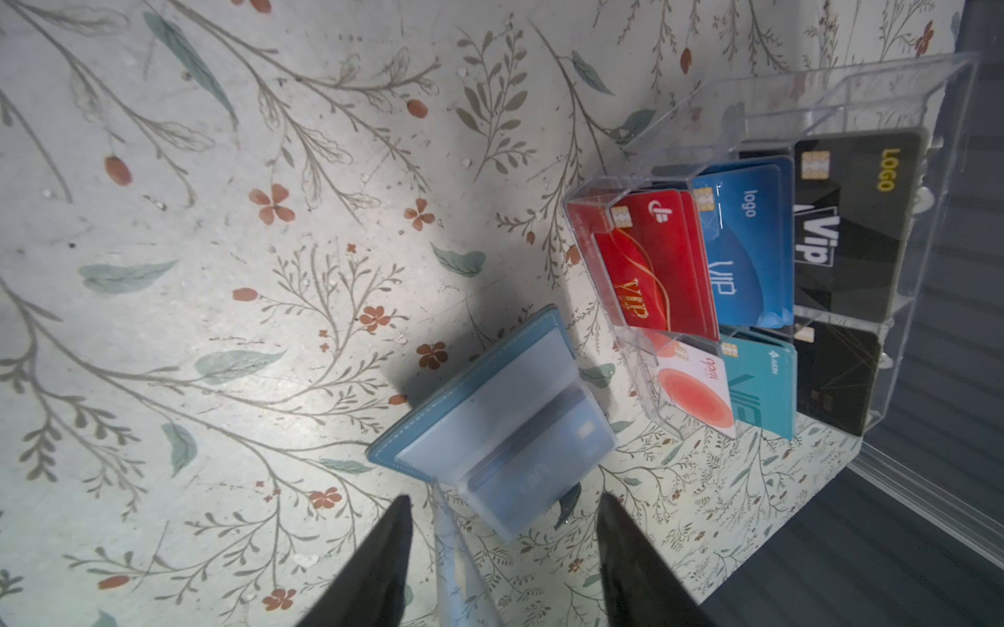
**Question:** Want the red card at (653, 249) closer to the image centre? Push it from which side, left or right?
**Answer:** right

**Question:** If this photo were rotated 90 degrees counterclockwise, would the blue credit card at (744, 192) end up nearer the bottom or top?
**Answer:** top

